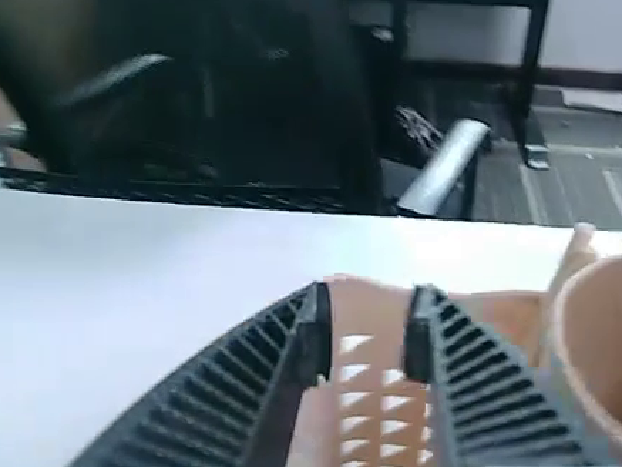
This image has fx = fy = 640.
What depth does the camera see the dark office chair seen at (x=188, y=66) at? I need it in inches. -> approximately 20.7in
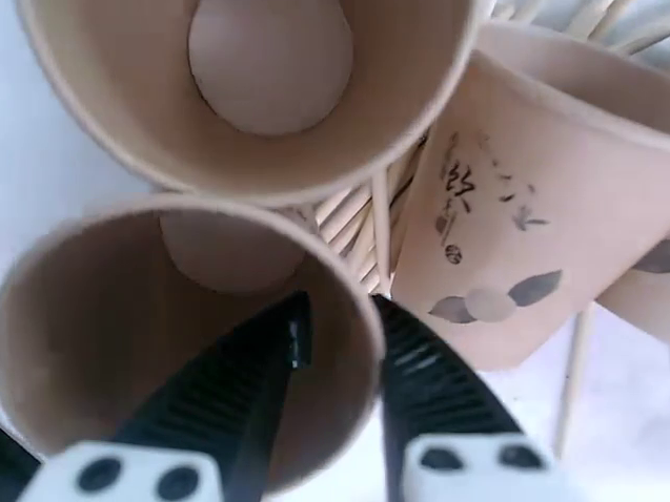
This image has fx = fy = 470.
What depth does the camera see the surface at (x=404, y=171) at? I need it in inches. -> approximately 6.7in
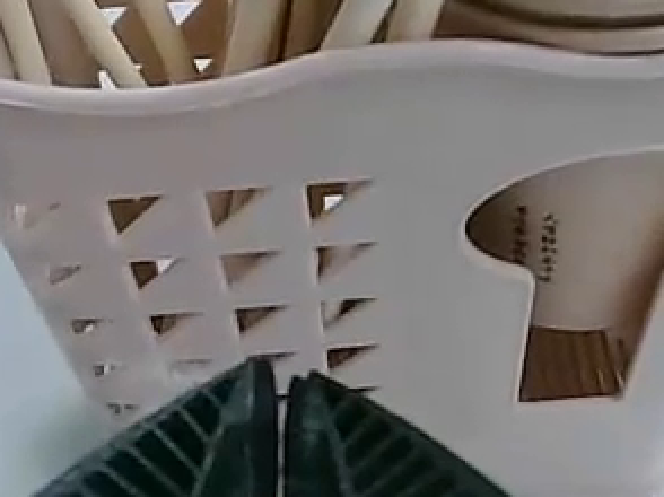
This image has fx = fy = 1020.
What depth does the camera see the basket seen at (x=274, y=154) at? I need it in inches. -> approximately 5.9in
